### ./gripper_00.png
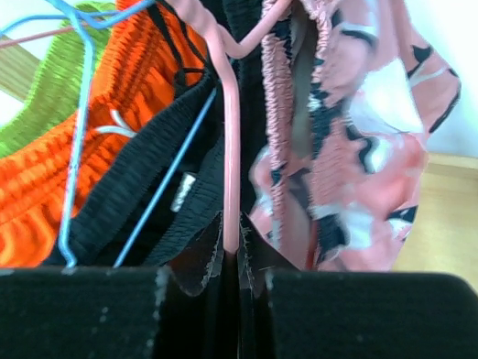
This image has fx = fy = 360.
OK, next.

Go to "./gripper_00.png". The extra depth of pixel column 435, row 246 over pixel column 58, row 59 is 0.179 m.
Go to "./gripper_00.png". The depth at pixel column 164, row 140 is 0.257 m.
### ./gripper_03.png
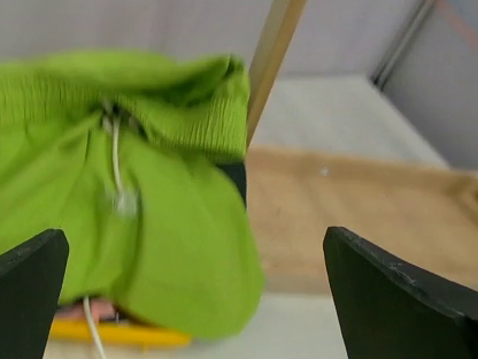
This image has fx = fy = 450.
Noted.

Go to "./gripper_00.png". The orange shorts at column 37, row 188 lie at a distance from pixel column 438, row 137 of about 0.552 m.
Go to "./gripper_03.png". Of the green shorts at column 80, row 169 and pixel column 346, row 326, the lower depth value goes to pixel column 346, row 326.
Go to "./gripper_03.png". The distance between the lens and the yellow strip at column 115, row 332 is 0.451 m.
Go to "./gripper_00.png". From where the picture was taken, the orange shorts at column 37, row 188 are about 0.284 m away.
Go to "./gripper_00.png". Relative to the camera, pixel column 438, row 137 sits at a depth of 0.566 m.
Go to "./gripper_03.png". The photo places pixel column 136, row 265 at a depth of 0.451 m.
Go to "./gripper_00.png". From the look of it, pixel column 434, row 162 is 0.511 m from the camera.
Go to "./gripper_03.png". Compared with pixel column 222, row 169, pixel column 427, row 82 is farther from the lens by 0.535 m.
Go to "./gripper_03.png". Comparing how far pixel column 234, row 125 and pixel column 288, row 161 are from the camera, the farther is pixel column 288, row 161.
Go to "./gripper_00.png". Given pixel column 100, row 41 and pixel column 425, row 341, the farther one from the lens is pixel column 100, row 41.
